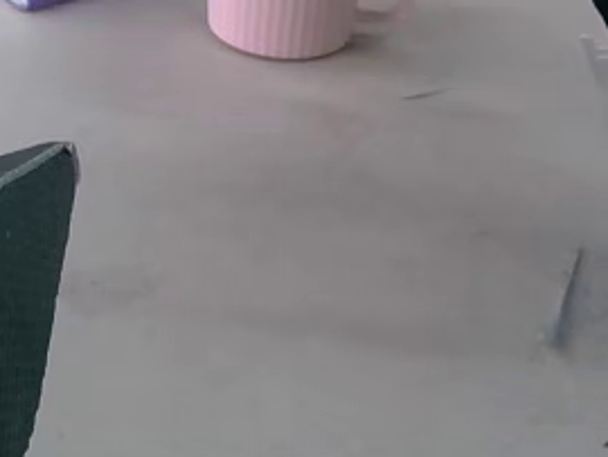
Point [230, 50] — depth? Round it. Close to 41 cm.
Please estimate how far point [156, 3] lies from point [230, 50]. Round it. My estimate is 6 cm.
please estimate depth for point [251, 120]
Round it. Maybe 37 cm.
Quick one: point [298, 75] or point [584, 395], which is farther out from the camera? Point [298, 75].
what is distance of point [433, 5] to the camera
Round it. Around 47 cm.
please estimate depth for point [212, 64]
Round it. Depth: 40 cm.
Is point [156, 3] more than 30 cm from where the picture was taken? Yes.
